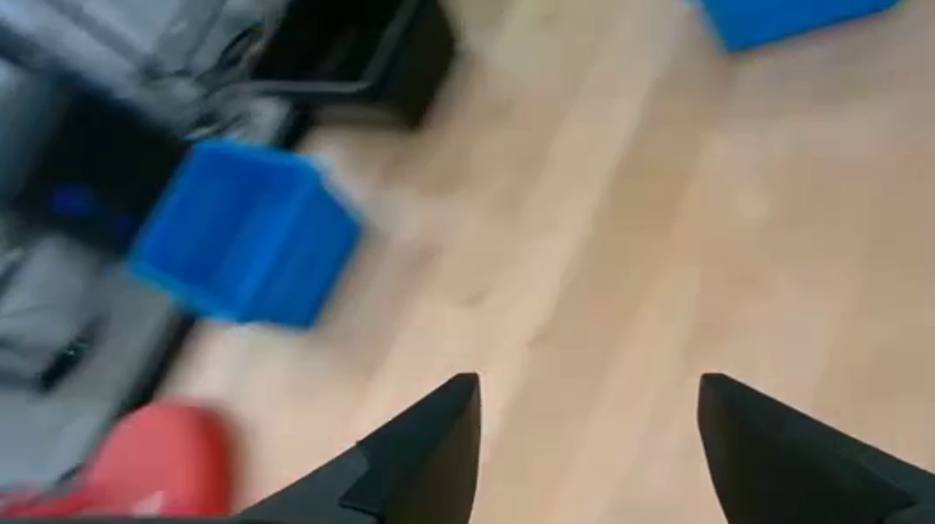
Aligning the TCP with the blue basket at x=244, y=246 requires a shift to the left.
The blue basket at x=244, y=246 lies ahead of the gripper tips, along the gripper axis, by 14 inches.
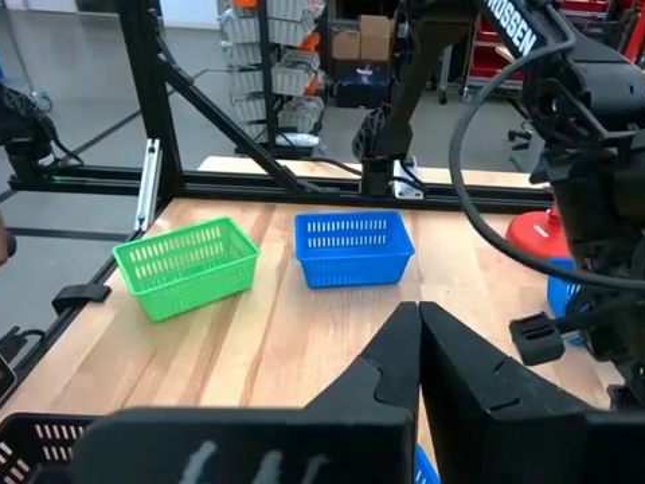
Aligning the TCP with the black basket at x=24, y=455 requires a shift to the left.
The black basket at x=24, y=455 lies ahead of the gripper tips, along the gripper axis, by 7 inches.
